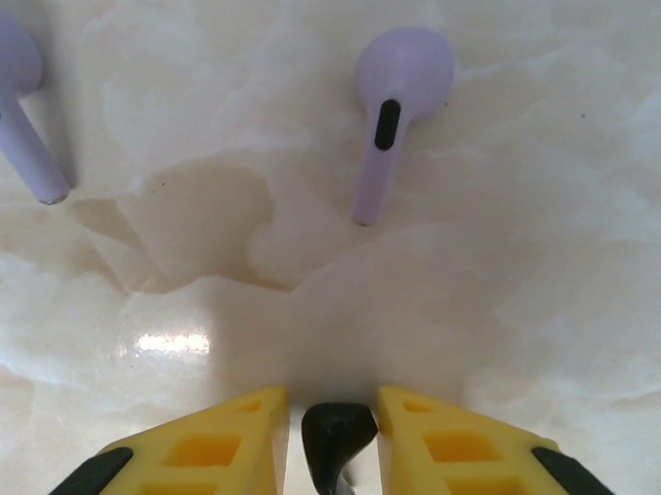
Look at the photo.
If I'm looking through this camera, how far away is the black earbud at (337, 438) in centimeters? Reply in plain English.
The depth is 8.8 cm.

Tell me how far into the scene the surface at (76, 458) sits, measured from the camera. Give it in centimeters. Reply in plain English.
Its depth is about 9.8 cm.

Is the surface at (529, 471) in excess of 3.9 cm from the lens? Yes or no?
yes

closer one? the surface at (253, 341) / the surface at (367, 147)
Reply in plain English.
The surface at (367, 147), I think.

Is the surface at (251, 276) nearer than 4 cm to the camera or not? Yes or no?
no

Check whether the distance from the camera to the surface at (522, 125) is below 20 cm. Yes or no?
yes

Camera-to-surface at (269, 374) range in centimeters? Reply in plain English.
The surface at (269, 374) sits about 9.1 cm away.

